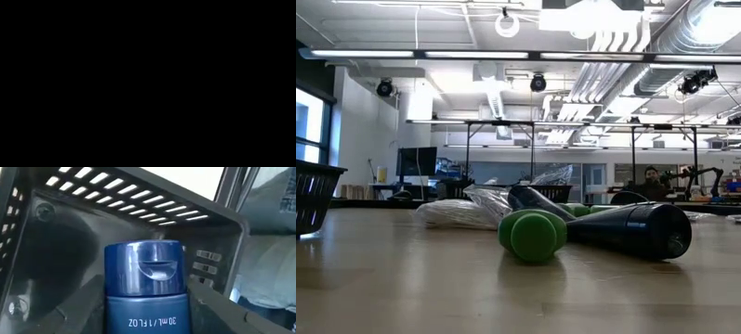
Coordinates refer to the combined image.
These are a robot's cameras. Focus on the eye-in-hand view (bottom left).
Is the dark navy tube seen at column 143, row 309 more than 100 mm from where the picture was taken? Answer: no
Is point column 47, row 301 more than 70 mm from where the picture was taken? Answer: yes
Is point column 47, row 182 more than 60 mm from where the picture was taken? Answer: yes
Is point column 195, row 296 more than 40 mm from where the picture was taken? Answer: yes
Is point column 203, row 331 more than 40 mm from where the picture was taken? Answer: yes
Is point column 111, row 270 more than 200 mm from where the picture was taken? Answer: no
